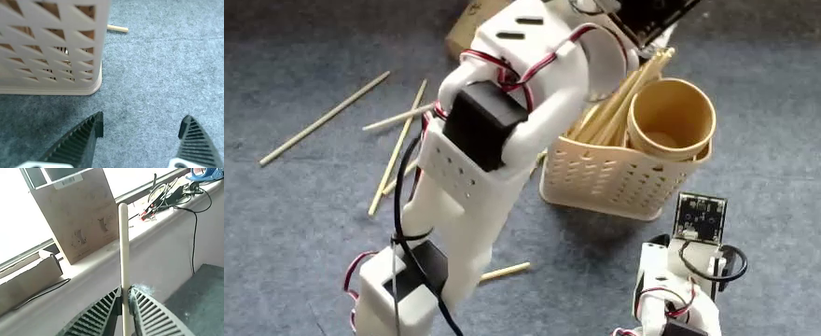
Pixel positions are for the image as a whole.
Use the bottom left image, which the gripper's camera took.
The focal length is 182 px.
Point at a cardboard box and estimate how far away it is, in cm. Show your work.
Position in the image: (76, 212)
Opposite edges: (68, 184), (93, 251)
Apparent span = √((93 - 68)² + (251 - 184)²) = 72 px
Physical span ≈ 17.2 cm
Depth = focal length · physical span / apparent span = 182 · 17.2 / 72 = 43.5 cm
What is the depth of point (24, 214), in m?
0.563
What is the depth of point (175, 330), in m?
0.089
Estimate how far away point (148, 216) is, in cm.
61.5
